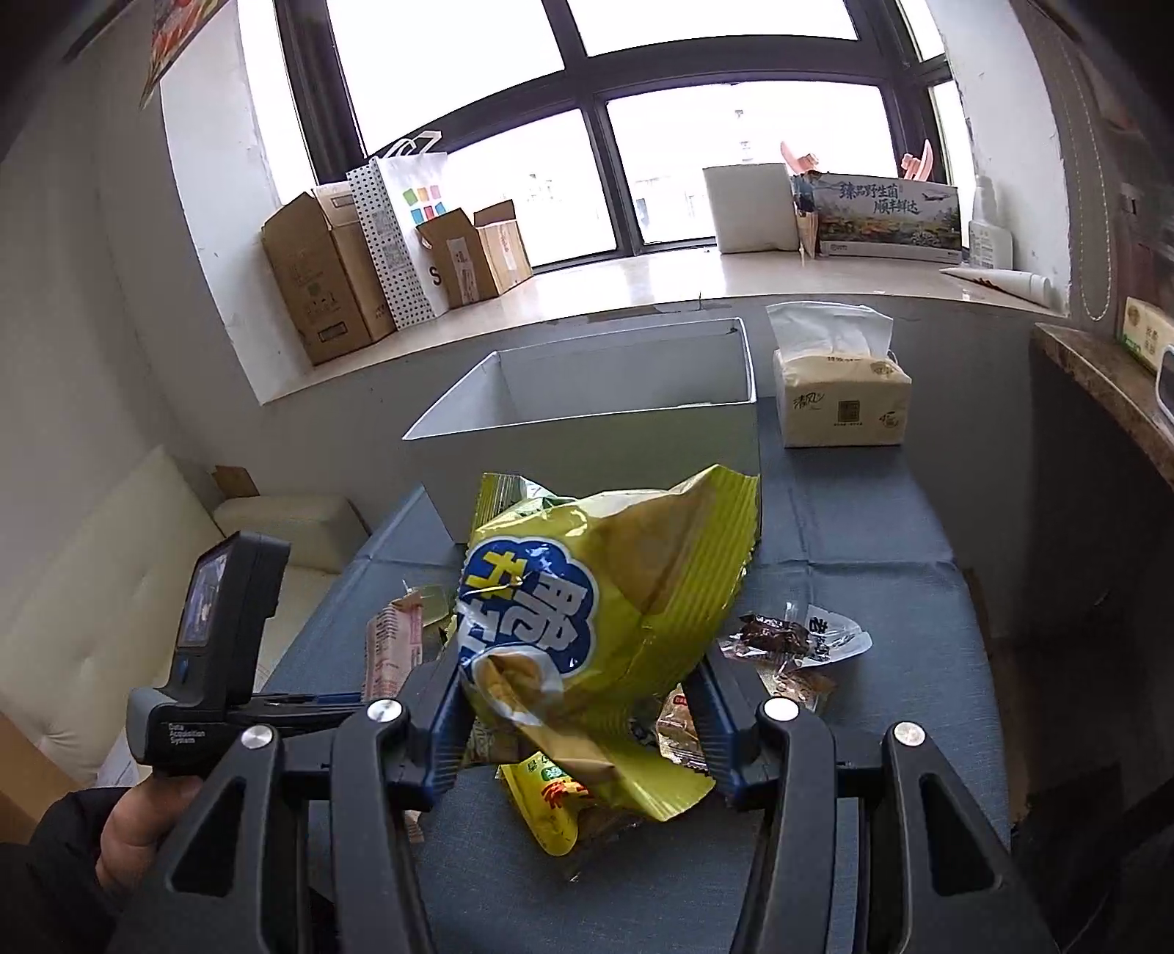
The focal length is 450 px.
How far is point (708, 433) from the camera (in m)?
0.288
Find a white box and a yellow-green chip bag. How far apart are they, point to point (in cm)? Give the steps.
White box: pixel (572, 389), depth ≈ 51.4 cm
Yellow-green chip bag: pixel (588, 604), depth ≈ 9.0 cm
Offset across the image ≈ 15.8 cm
Depth offset = 51.4 - 9.0 = 42.4 cm
Total distance = sqrt(offset across the image^2 + depth offset^2) = sqrt(15.8^2 + 42.4^2) = 45.2 cm
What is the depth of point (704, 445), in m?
0.294
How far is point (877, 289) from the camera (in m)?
0.411
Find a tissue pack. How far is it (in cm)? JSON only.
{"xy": [841, 392], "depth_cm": 36.2}
